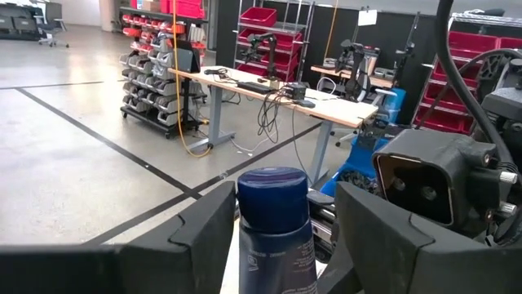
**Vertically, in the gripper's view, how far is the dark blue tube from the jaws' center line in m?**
0.012 down

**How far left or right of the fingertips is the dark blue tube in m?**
0.005 to the left

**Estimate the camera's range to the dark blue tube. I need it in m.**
0.103

